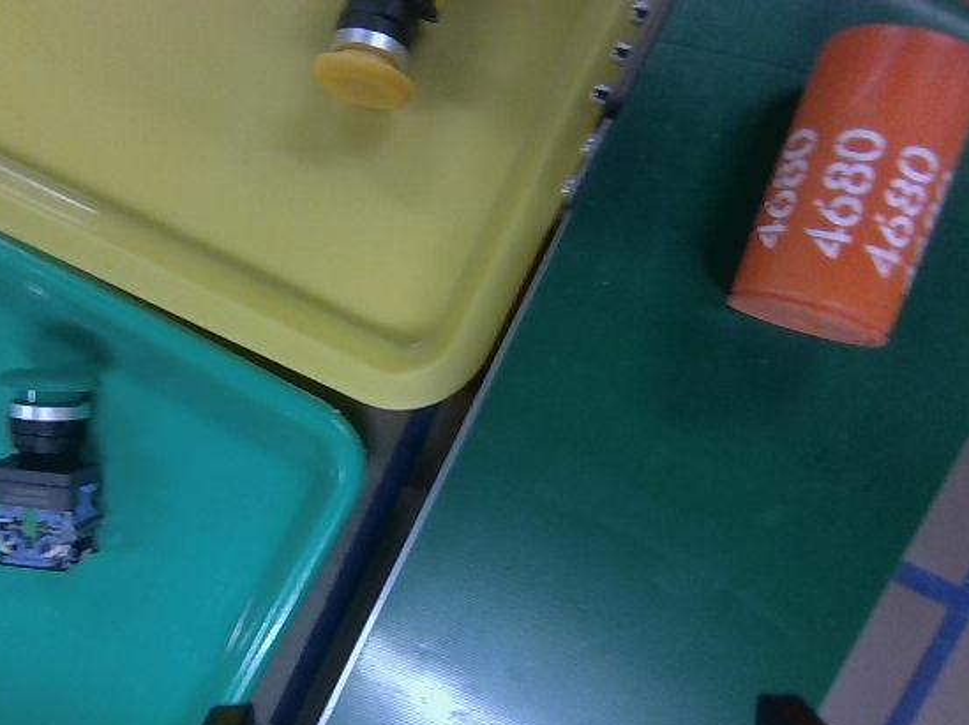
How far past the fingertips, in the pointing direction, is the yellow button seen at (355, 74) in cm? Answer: approx. 16.2 cm
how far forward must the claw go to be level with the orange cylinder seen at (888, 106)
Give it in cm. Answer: approx. 7.5 cm
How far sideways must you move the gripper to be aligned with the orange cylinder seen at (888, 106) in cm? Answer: 10.8 cm right
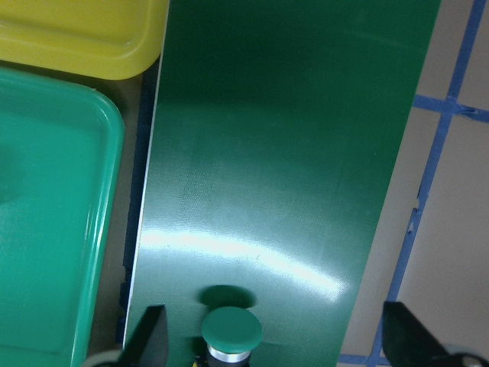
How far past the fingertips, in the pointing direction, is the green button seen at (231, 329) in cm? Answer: approx. 6.1 cm
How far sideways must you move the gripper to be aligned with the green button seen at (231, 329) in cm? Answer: 2.1 cm left
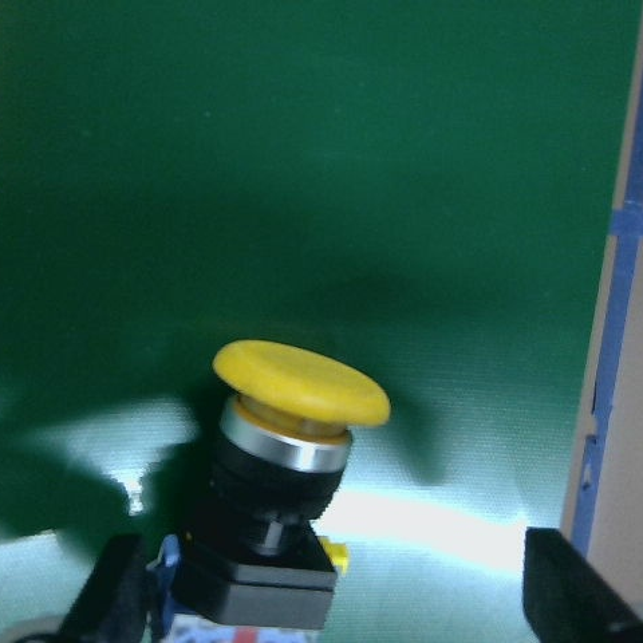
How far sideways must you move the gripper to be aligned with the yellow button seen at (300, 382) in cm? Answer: 0.8 cm left
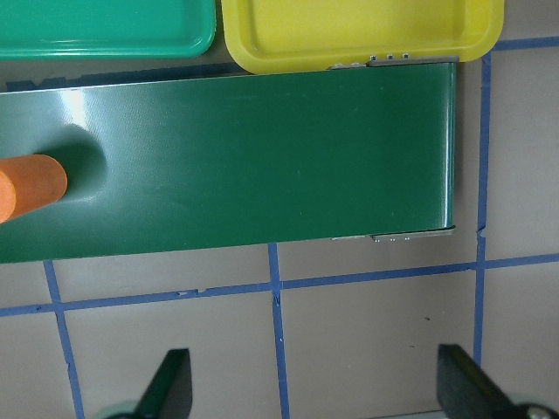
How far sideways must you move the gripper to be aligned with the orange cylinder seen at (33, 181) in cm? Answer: 20.3 cm left
